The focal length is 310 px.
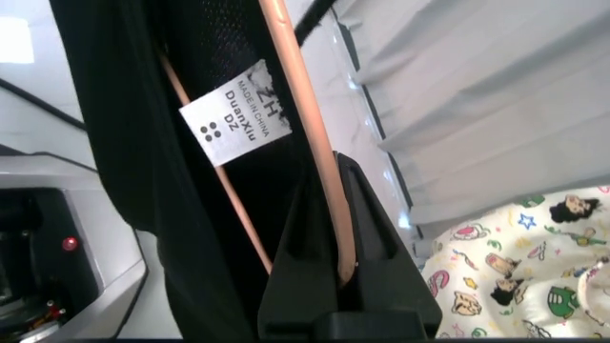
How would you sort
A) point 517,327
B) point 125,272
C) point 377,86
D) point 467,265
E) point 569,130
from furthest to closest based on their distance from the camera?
point 377,86
point 569,130
point 125,272
point 467,265
point 517,327

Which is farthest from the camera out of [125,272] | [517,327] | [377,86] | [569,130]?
[377,86]

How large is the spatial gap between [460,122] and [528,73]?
1.020ft

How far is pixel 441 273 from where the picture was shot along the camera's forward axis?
546mm

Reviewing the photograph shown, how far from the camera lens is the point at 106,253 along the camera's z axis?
70.5 cm

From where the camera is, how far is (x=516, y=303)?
0.47 meters

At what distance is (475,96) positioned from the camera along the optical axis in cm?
127.8

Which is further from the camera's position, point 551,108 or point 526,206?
point 551,108

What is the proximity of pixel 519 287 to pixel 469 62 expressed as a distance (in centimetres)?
106.9

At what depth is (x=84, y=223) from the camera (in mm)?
702

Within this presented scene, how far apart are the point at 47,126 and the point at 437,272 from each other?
1.14 m

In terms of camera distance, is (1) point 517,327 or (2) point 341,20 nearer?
(1) point 517,327

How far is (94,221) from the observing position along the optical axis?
71.2cm

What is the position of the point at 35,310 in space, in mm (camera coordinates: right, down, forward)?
(-611, 316, 695)

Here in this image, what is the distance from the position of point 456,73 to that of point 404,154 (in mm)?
461

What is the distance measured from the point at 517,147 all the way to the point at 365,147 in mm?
661

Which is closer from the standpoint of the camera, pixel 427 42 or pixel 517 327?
pixel 517 327

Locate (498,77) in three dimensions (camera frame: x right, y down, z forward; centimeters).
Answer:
(76.0, -36.6, 119.0)

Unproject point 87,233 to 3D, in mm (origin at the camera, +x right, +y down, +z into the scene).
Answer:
(-494, 142, 698)

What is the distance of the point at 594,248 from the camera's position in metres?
0.44

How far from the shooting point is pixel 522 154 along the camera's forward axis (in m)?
1.19

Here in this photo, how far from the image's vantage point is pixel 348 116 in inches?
63.88

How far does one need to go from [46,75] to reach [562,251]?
4.524ft
